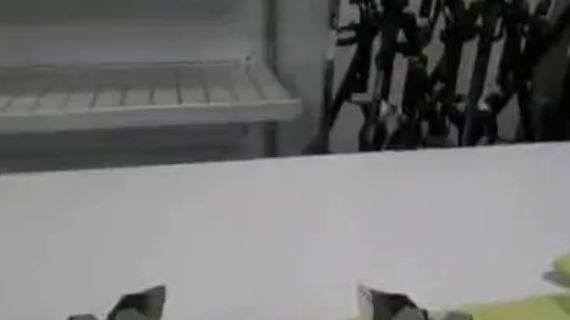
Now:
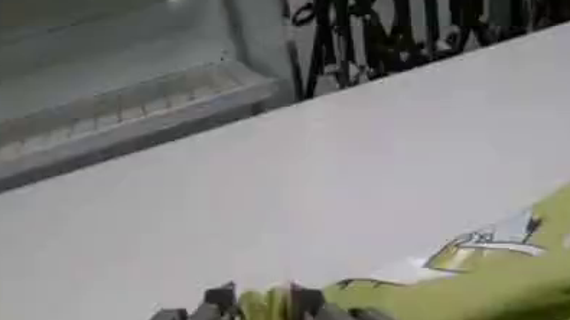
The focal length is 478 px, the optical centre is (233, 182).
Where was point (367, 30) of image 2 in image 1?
[411, 73]
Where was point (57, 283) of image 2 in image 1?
out of view
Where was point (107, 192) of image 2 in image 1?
[76, 218]
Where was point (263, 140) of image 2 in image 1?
[276, 198]
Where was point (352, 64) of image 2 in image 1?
[385, 102]
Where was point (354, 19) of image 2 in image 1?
[400, 56]
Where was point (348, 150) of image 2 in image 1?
[378, 250]
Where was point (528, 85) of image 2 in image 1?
out of view
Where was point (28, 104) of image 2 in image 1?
[30, 55]
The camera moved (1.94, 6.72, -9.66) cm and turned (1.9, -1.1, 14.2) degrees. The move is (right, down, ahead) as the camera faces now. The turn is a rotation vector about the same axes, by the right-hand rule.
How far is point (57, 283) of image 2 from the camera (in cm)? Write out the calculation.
Match in image 1: out of view, so can't triangulate
Depth by eye ~ 36.9 cm
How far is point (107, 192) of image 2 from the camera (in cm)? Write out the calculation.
Match in image 1: (76, 218)
Lens distortion: small
Without the rotation = (76, 218) rotated by (-1.9, 1.1, -14.2) degrees = (101, 270)
Shift in y = 270 - 192 = 78 px
Pixels from centre = 270 - 182 = 88 px
Depth = (focal length * move down - pixels from centre * move ahead) / shift = (478 * 6.72 - 88 * (-9.66)) / 78 = (3212.16 - (-850.08)) / 78 = 4062.24 / 78 = 52.1 cm
